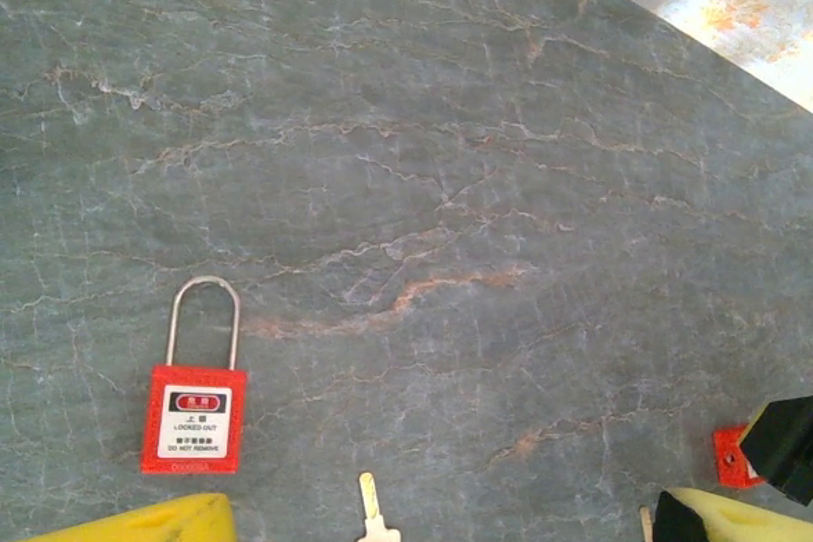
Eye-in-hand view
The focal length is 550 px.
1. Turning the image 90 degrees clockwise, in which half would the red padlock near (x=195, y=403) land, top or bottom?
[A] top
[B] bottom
A
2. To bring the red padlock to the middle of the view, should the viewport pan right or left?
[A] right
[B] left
B
